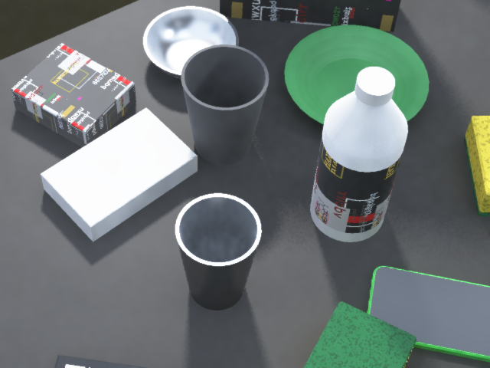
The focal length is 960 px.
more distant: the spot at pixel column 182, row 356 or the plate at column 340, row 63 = plate at column 340, row 63
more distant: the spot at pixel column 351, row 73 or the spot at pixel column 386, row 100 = spot at pixel column 351, row 73
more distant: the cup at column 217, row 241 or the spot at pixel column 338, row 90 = spot at pixel column 338, row 90
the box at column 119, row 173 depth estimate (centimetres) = 87.6
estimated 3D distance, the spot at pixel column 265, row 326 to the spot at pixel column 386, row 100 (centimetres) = 22.1
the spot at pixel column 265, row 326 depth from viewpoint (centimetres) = 81.9
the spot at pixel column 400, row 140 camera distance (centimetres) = 77.7
